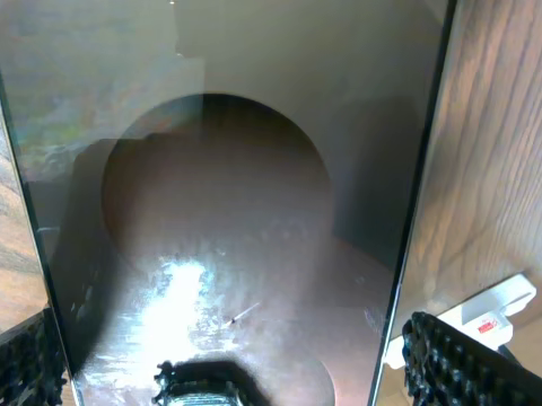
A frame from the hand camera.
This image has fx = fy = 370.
From the camera's point of view, which is nearer: the spot at (517, 327) or the spot at (252, 248)?
spot at (252, 248)
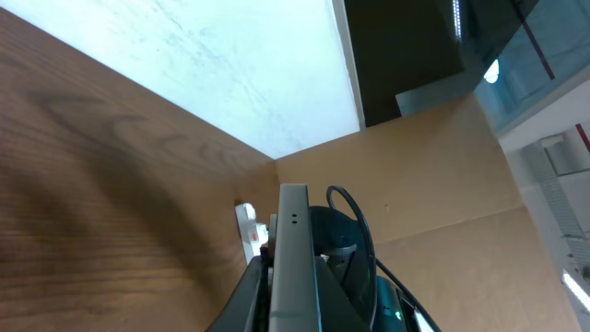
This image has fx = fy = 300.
From the camera's point of view, which is nearer: the spot at (247, 33) or the spot at (411, 49)?
spot at (247, 33)
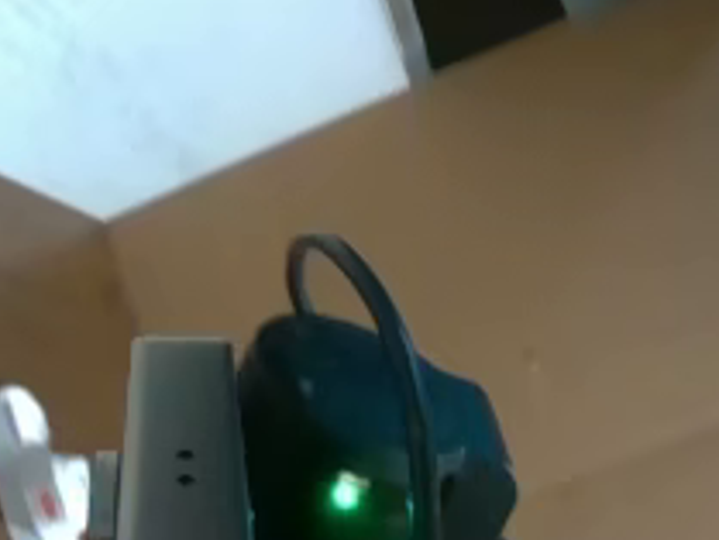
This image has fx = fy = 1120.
From the camera's point of view, which is nearer: the spot at (49, 376) or the spot at (528, 318)?
spot at (49, 376)
